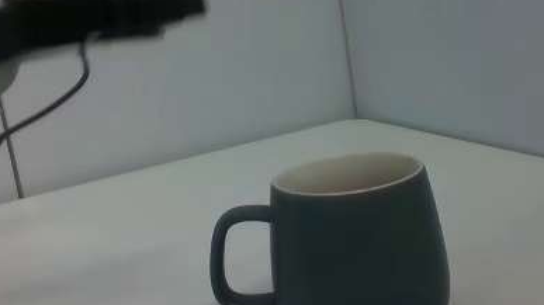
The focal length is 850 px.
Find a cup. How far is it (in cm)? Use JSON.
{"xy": [361, 290], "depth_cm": 42.5}
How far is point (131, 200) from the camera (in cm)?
79.0
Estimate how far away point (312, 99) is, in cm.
100.1
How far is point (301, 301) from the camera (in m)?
0.439
